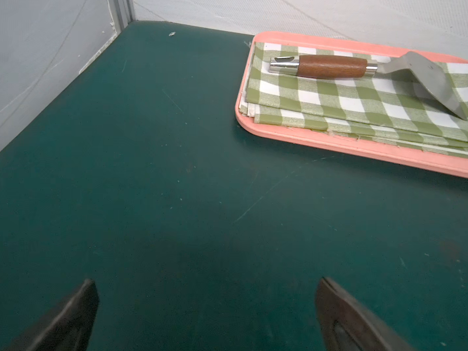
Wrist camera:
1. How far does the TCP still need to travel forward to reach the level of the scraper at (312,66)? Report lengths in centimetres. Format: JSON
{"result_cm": 23.5}
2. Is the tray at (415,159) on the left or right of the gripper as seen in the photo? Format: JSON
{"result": "right"}
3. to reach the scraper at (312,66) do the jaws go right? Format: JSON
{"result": true}
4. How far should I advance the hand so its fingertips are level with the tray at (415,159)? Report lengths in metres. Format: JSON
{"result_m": 0.127}
